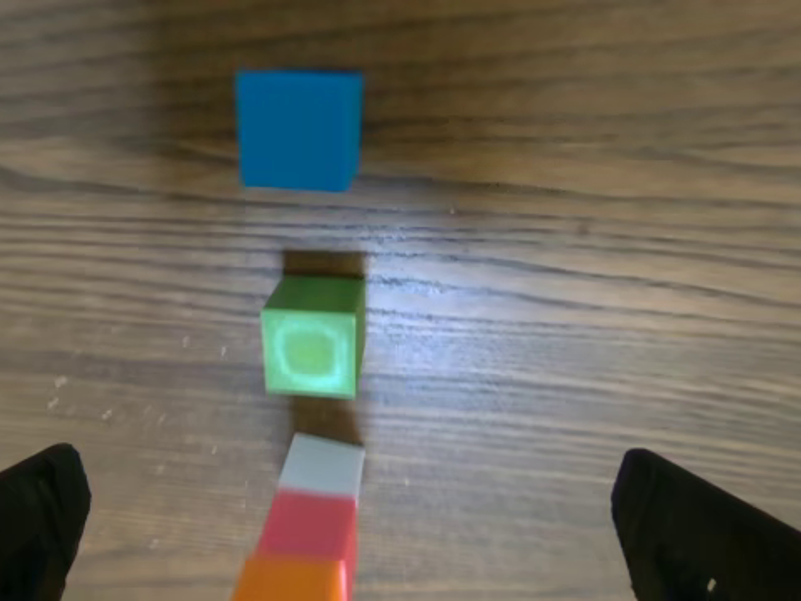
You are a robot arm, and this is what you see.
Query: How far ahead of your fingertips is the blue cube at [297, 106], counting only the way the gripper faces?
Result: 0.061 metres
Query: After a 0.03 metres push forward along its pointing axis, is the end effector still shy of the green cube at [316, 306]? Return a boolean.
Result: True
Query: Where is the orange cube at [276, 570] relative to my fingertips, in my own frame?
Result: Left by 0.020 metres, down by 0.055 metres and forward by 0.020 metres
Query: Tell me the sideways offset of the blue cube at [297, 106] relative to the end effector.
Result: Left by 0.014 metres
Query: Give the lateral move that would center the gripper on the green cube at [316, 306].
Result: Left by 0.011 metres
